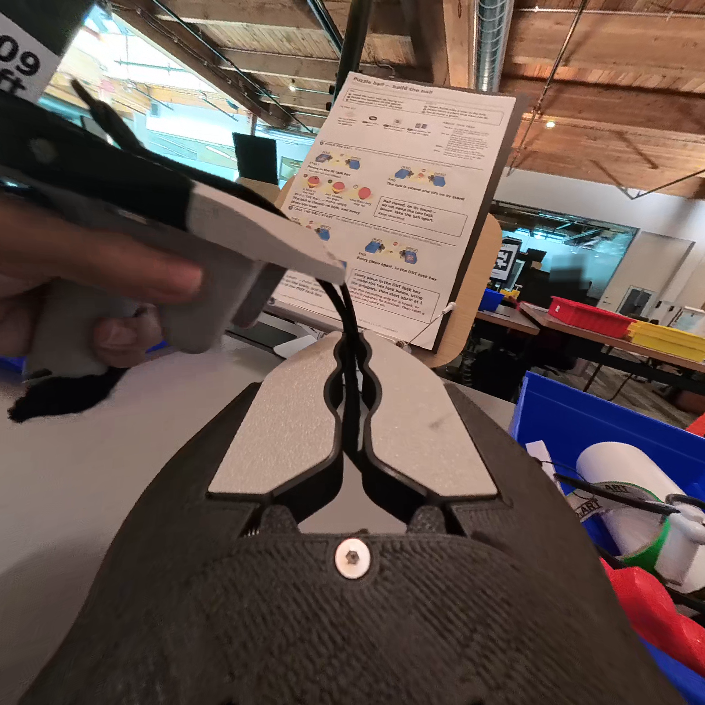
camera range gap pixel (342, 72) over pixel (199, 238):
61 cm
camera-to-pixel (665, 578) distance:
20 cm
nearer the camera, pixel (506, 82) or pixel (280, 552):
Pixel (280, 552)
